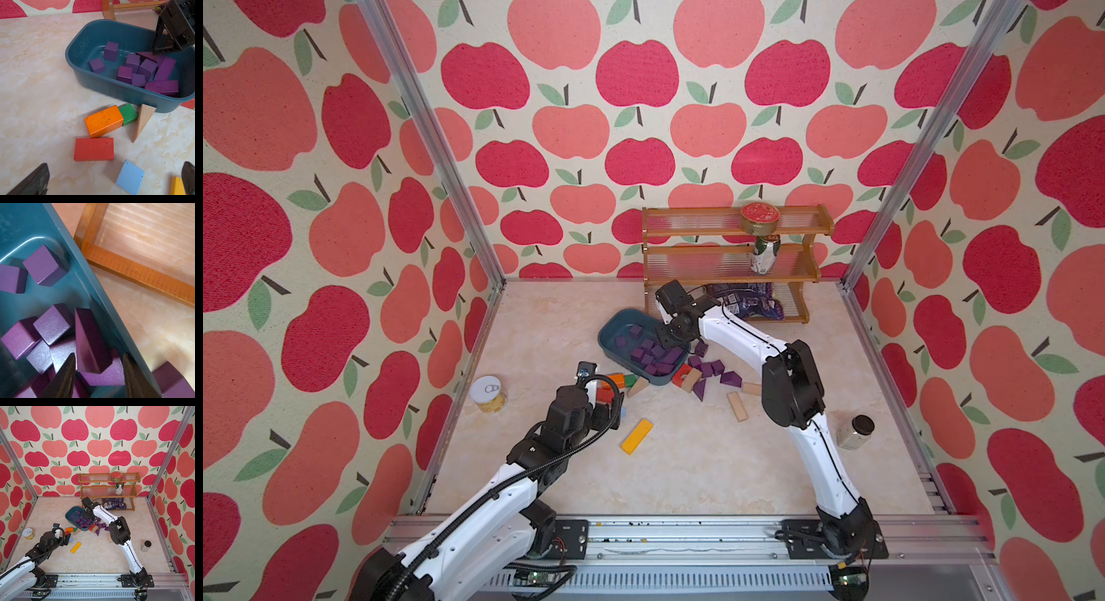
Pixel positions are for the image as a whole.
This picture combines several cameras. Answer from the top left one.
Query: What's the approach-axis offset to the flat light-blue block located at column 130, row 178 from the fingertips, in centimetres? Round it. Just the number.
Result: 4
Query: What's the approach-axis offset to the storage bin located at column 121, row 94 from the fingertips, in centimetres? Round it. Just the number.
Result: 15
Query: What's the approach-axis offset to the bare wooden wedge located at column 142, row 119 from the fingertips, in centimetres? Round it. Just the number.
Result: 11
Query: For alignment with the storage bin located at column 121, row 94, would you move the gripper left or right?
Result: right
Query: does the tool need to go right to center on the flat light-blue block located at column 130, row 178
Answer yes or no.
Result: Yes
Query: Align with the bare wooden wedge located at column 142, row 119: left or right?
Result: right
